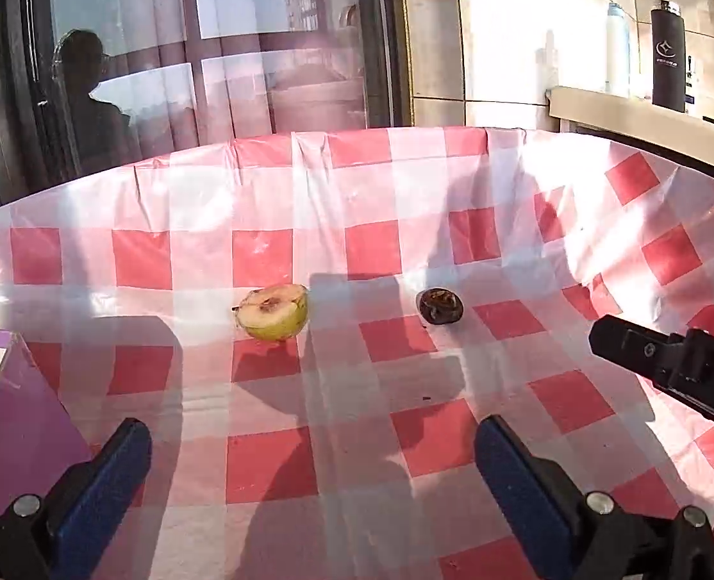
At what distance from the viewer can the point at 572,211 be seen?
0.399 m

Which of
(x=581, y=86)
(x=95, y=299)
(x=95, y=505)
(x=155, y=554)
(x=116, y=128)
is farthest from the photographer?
(x=581, y=86)

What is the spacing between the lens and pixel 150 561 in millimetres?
161

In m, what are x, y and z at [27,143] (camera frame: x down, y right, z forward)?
(-0.166, -0.345, 0.292)

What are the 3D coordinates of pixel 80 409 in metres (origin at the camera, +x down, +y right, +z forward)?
(0.098, -0.229, 0.260)

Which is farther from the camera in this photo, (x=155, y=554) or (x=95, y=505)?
(x=155, y=554)

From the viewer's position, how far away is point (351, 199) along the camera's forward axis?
0.359m

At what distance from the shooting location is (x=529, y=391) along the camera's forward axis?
0.904 ft

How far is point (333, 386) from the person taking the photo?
0.292m

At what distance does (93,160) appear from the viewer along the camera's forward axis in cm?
41.4

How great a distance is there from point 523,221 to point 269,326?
288 millimetres

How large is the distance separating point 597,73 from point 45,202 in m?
0.815

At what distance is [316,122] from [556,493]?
2.109 feet

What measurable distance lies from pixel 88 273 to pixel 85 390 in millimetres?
107

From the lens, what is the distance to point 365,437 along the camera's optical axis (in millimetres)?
248

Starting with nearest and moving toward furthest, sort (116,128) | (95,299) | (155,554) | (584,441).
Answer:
(155,554) → (584,441) → (95,299) → (116,128)

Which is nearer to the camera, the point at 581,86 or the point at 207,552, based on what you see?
the point at 207,552

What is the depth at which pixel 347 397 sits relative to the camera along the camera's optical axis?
28.0 centimetres

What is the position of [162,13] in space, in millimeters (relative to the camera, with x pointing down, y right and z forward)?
(-437, -283, 446)

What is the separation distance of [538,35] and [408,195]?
0.444 meters

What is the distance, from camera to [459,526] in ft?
0.616

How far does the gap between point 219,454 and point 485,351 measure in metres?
0.224

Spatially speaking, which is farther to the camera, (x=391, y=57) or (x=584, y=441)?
(x=391, y=57)
